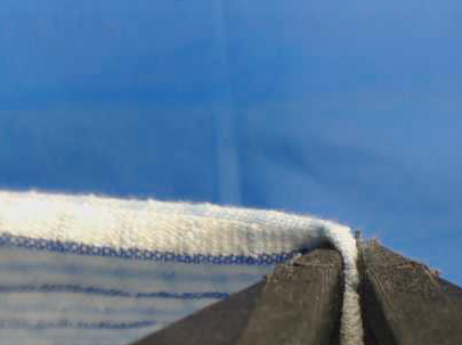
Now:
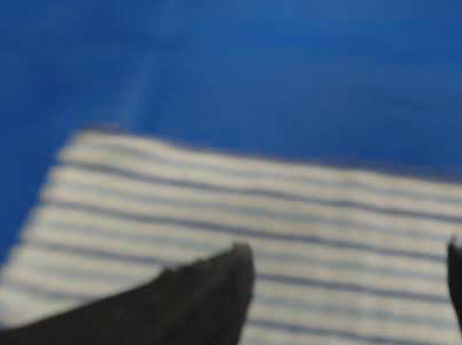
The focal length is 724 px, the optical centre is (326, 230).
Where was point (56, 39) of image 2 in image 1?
out of view
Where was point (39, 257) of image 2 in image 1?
out of view
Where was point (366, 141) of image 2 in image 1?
out of view
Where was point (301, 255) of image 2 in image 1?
out of view
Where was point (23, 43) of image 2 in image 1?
out of view
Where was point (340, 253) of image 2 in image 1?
out of view
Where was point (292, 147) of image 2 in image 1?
out of view
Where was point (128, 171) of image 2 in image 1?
out of view
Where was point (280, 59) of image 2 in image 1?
out of view
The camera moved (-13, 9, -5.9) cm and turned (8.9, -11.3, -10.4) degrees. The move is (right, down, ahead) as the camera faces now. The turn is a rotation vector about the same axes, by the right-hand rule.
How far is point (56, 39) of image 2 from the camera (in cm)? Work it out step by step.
In image 1: out of view, so can't triangulate
Depth by eye ≈ 49.4 cm
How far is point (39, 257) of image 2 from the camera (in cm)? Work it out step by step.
In image 1: out of view, so can't triangulate
Depth by eye ≈ 39.1 cm
